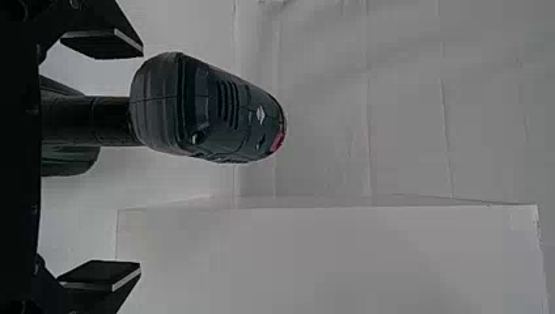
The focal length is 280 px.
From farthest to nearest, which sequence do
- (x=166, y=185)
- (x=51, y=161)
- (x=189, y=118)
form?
1. (x=166, y=185)
2. (x=51, y=161)
3. (x=189, y=118)

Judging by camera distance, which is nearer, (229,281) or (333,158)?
(229,281)

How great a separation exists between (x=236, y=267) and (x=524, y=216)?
272mm

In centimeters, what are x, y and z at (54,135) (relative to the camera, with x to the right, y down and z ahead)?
(-11.9, -1.3, 15.0)

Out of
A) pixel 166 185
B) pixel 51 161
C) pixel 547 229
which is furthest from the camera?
pixel 547 229

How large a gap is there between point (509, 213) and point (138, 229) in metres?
0.356

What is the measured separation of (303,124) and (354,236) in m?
0.650

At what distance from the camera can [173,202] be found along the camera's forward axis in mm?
407

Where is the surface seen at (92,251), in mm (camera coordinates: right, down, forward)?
(-166, 84, 252)

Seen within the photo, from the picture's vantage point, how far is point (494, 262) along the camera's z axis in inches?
10.06

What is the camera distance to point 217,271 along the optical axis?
27.4 cm

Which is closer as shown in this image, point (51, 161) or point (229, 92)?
point (229, 92)

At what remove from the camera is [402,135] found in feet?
2.848

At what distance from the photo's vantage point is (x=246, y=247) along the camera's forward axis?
0.274 m

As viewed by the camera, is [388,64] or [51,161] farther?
[388,64]

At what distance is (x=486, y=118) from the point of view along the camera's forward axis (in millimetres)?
857

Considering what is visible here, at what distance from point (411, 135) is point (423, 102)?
0.112 m

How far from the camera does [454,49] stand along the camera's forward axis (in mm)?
891

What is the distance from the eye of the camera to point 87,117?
5.78 inches

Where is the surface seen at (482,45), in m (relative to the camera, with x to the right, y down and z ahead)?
(0.651, -0.361, 0.886)

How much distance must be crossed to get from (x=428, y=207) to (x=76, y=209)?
31.4 centimetres

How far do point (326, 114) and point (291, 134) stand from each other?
128 millimetres

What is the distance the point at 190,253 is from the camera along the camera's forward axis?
0.277 meters
